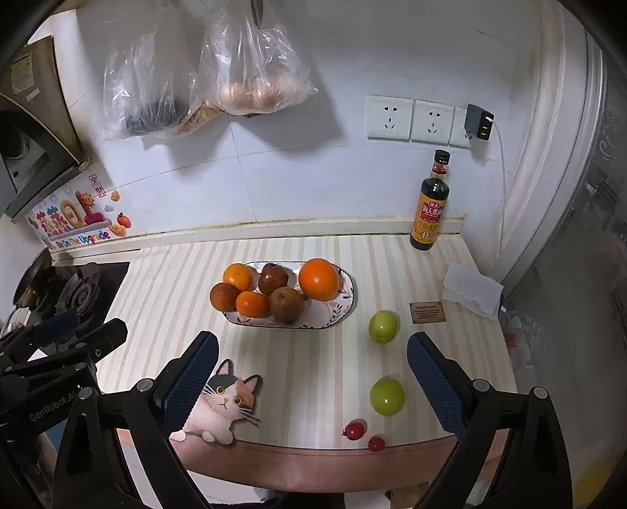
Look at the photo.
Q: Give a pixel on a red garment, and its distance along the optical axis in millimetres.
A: can't see any red garment
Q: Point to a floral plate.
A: (341, 309)
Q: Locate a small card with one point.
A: (426, 313)
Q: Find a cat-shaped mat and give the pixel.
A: (222, 404)
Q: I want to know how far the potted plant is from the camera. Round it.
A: not in the image
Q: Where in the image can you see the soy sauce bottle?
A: (430, 203)
